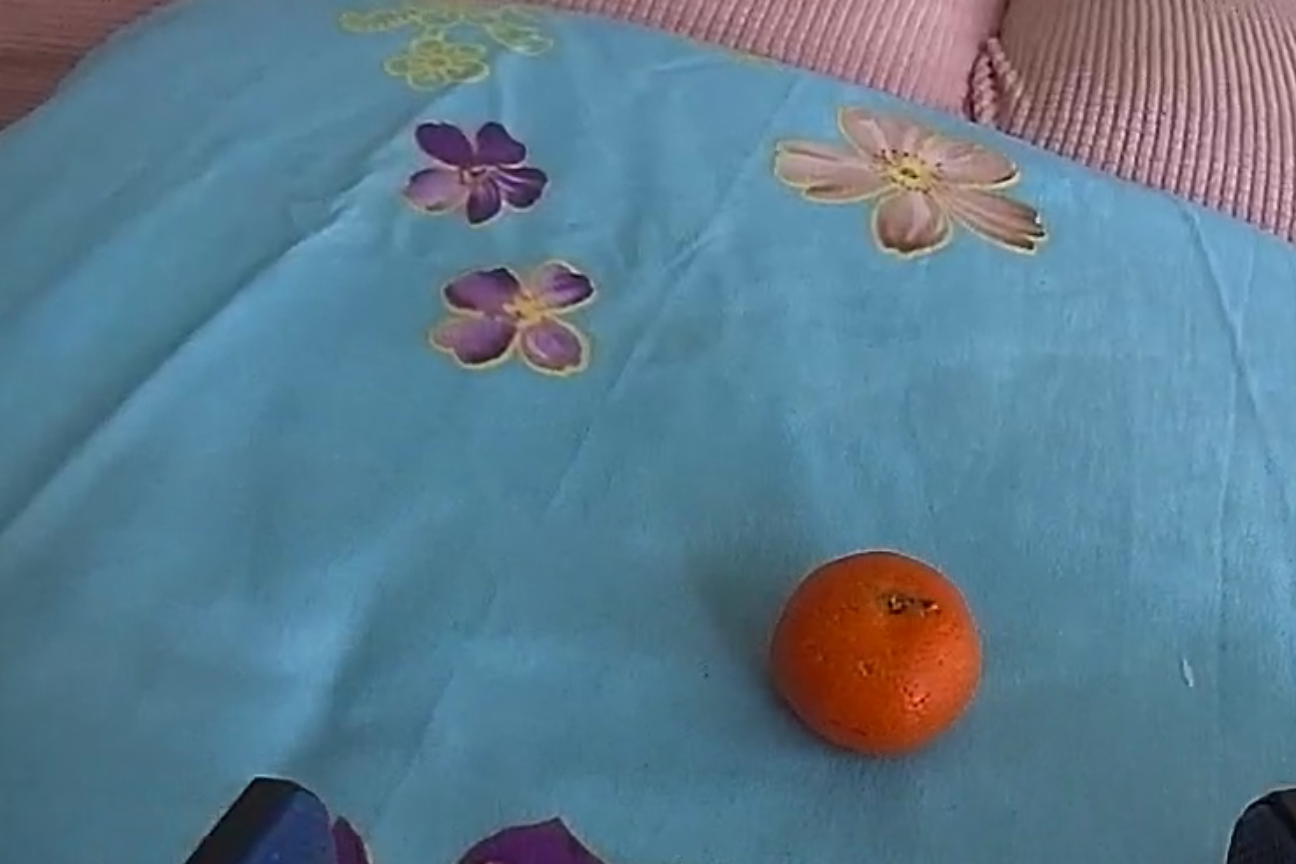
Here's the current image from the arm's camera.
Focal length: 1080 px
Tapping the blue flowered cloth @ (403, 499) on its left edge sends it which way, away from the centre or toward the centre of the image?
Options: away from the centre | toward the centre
toward the centre
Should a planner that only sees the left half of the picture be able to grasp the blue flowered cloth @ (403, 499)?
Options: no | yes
yes
